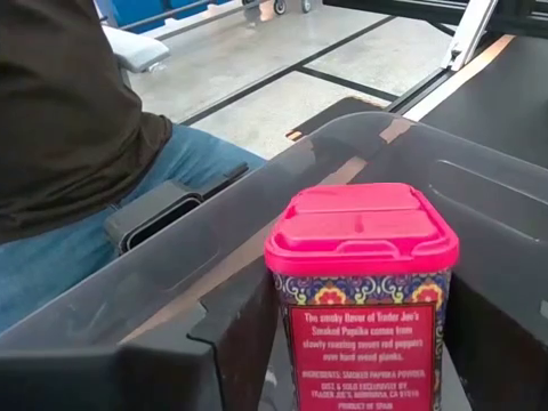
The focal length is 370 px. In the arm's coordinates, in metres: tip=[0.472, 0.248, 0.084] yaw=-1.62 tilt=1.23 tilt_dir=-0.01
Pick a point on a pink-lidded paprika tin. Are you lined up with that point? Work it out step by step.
Pink-lidded paprika tin: pixel (362, 241)
Spot straight below the gripper: (354, 269)
Error right in the picture: about 0.002 m
Error up in the picture: about -0.017 m, ignoring height (the point only appears above the landing spot because of the viewpoint)
Picture right, in the arm's axes = (cos(yaw), sin(yaw)) = (cos(-1.62), sin(-1.62)) = (-0.049, -0.999)
Picture up, in the arm's axes = (-sin(yaw), cos(yaw)) = (0.999, -0.049)
Move = error right * picture right + error up * picture up = 0.002 * (-0.049, -0.999) + (-0.017) * (0.999, -0.049) = (-0.017, -0.001) m
Goal = tip + move = (0.472, 0.248) + (-0.017, -0.001) = (0.455, 0.247) m
Length of the move = sqrt((-0.017)^2 + (-0.001)^2) = 0.017 m
Lined up (within 0.02 m)? 0.017 < 0.02, so yes
